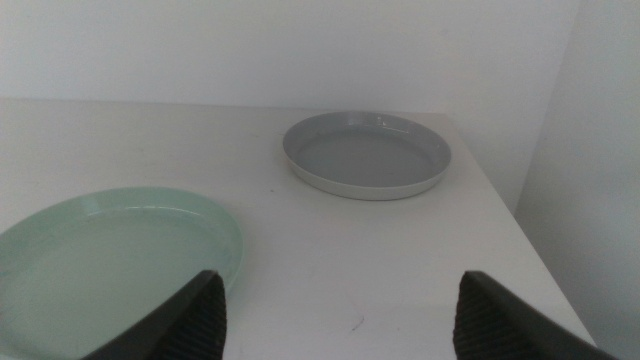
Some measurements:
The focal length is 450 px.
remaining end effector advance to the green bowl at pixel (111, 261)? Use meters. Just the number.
0.202
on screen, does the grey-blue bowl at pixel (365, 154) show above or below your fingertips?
above
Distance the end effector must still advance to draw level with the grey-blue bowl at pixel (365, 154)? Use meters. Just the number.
0.399
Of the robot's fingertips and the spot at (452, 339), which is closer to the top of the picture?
the robot's fingertips
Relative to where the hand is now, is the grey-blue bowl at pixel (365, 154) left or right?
right
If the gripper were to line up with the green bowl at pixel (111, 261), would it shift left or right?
left
